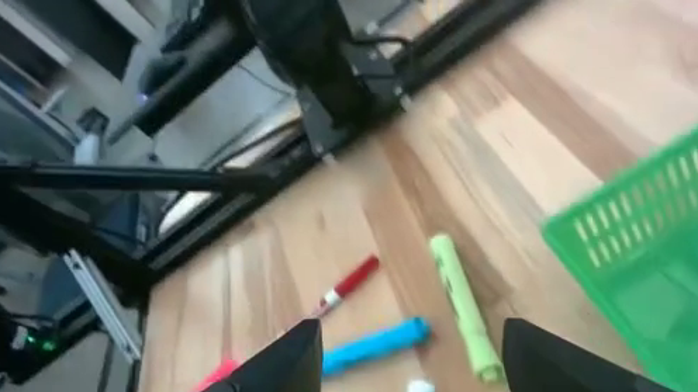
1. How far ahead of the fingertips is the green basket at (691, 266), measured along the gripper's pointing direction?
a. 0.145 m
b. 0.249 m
a. 0.145 m
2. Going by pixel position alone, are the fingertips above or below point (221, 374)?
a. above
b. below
a. above
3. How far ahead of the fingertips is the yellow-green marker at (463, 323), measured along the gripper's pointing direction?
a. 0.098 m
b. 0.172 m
b. 0.172 m
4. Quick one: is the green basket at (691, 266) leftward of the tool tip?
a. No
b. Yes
a. No
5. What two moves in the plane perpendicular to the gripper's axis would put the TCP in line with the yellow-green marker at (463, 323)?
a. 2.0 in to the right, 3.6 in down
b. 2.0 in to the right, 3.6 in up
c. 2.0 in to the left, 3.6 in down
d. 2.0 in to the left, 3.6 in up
a. 2.0 in to the right, 3.6 in down
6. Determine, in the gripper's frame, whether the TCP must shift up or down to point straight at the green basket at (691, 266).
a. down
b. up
a. down
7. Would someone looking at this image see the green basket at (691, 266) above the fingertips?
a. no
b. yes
b. yes
